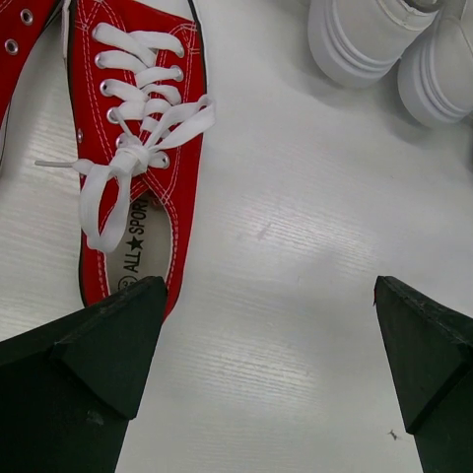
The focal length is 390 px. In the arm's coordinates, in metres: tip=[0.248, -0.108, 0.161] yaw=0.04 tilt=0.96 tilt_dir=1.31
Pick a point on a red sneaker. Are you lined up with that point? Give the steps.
Red sneaker: pixel (4, 29)
Spot straight below the gripper: (198, 266)
Offset right in the picture ≈ -0.110 m
Offset up in the picture ≈ 0.130 m
Picture right, in the arm's axes = (cos(yaw), sin(yaw)) = (cos(0.04), sin(0.04)) = (0.999, 0.040)
Picture up, in the arm's axes = (-sin(yaw), cos(yaw)) = (-0.040, 0.999)
Move = offset right × picture right + offset up × picture up = -0.110 × (0.999, 0.040) + 0.130 × (-0.040, 0.999) = (-0.115, 0.125) m
Goal = tip + move = (0.248, -0.108) + (-0.115, 0.125) = (0.133, 0.017) m
Length of the move = √((-0.115)² + 0.125²) = 0.170 m
Lined up (within 0.02 m)? 0.170 ≥ 0.02, so no
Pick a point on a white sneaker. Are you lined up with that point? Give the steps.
White sneaker: pixel (462, 61)
Spot straight below the gripper: (198, 266)
Offset right in the picture ≈ 0.161 m
Offset up in the picture ≈ 0.139 m
Picture right, in the arm's axes = (cos(yaw), sin(yaw)) = (cos(0.04), sin(0.04)) = (0.999, 0.040)
Picture up, in the arm's axes = (-sin(yaw), cos(yaw)) = (-0.040, 0.999)
Move = offset right × picture right + offset up × picture up = 0.161 × (0.999, 0.040) + 0.139 × (-0.040, 0.999) = (0.155, 0.145) m
Goal = tip + move = (0.248, -0.108) + (0.155, 0.145) = (0.403, 0.037) m
Length of the move = √(0.155² + 0.145²) = 0.212 m
Lined up (within 0.02 m)? 0.212 ≥ 0.02, so no
